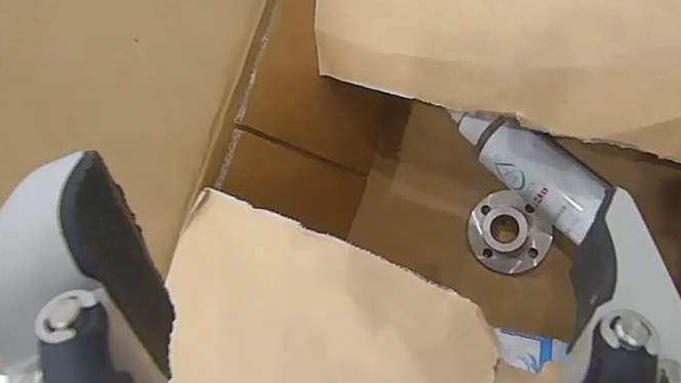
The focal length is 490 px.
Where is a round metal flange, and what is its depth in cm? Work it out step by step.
Pixel: (510, 237)
Edges: (477, 204), (537, 264)
Apparent span = √((537 − 477)² + (264 − 204)²) = 85 px
True span ≈ 5.5 cm
Depth = focal length × true span / apparent span = 490 × 5.5 / 85 = 31.7 cm
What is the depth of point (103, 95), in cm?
24.7
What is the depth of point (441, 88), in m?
0.252
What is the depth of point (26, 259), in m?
0.082
